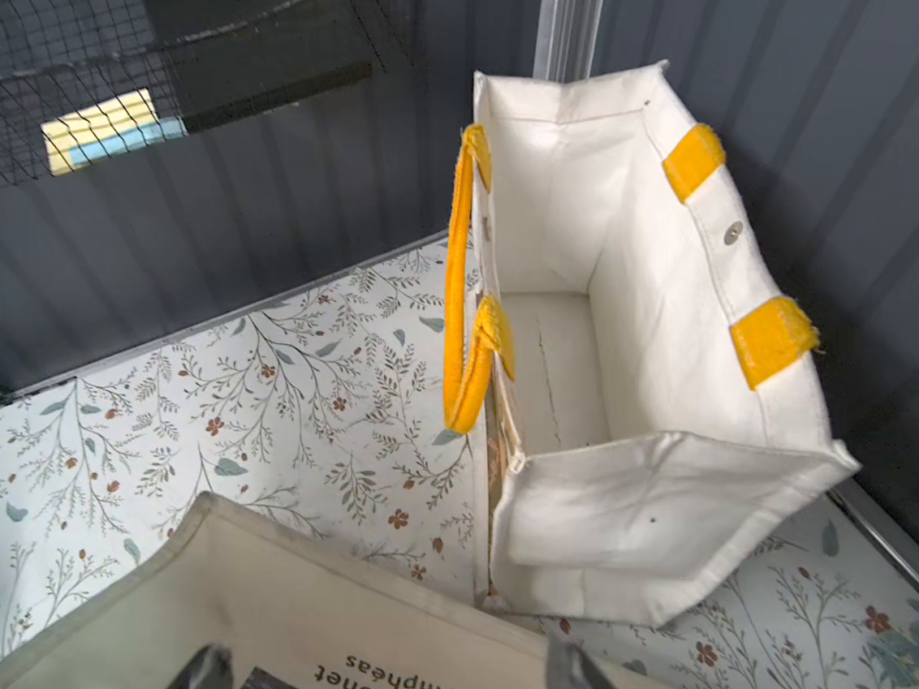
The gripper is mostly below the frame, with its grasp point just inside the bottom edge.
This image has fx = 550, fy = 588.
### how much further does the gripper need to advance to be level with the bag located at (680, 397)
Give it in cm. Just the number.
24.1

### From the jaws, how far left or right is the bag located at (680, 397)? Give it in cm. Just the number. Use signs: + is right.
+18.0

